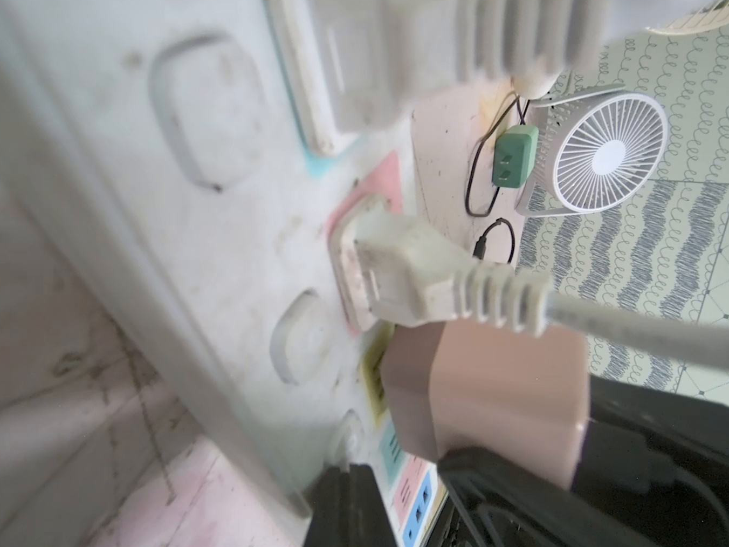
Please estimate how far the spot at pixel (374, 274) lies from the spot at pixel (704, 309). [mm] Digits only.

723

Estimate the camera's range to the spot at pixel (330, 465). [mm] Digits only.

91

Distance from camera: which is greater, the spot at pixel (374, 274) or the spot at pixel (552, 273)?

spot at pixel (552, 273)

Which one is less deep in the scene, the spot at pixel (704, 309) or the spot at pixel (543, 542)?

spot at pixel (543, 542)

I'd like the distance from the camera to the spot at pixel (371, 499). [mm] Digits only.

79

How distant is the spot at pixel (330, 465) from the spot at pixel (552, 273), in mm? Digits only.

683

